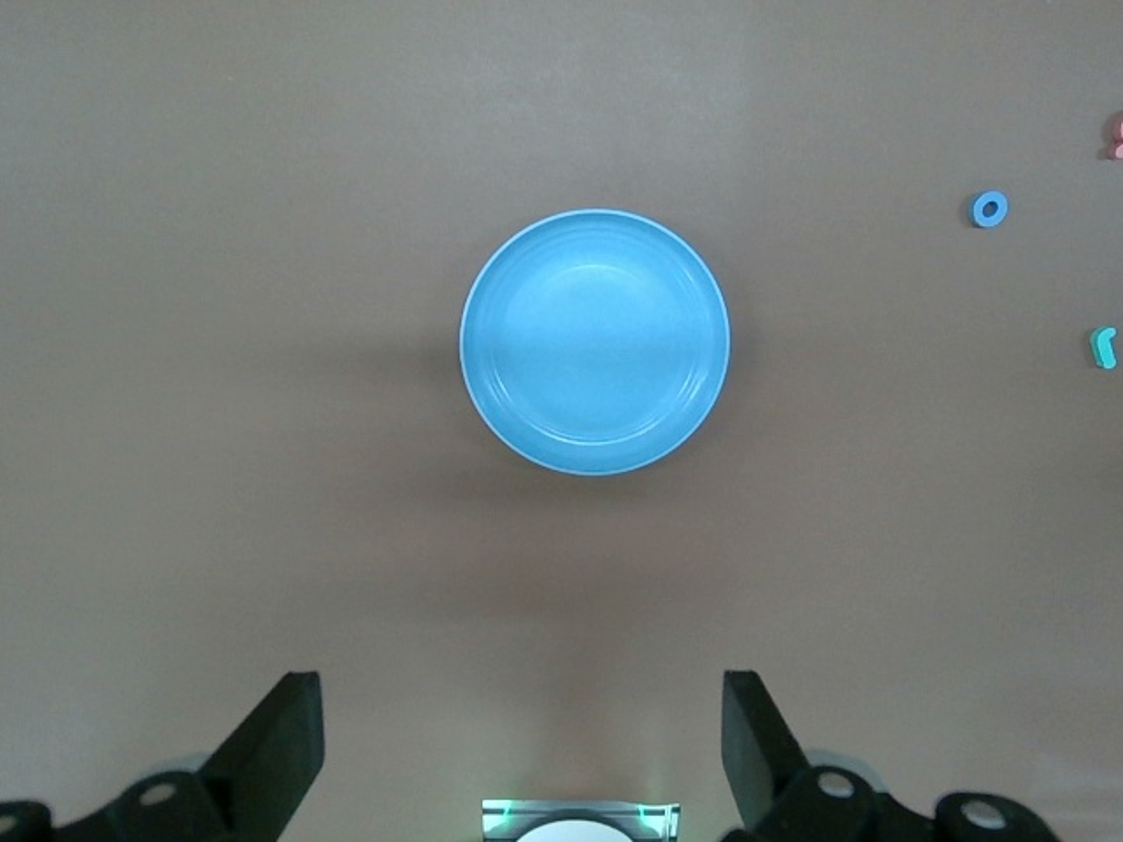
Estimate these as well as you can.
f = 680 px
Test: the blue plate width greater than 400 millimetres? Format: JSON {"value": false}
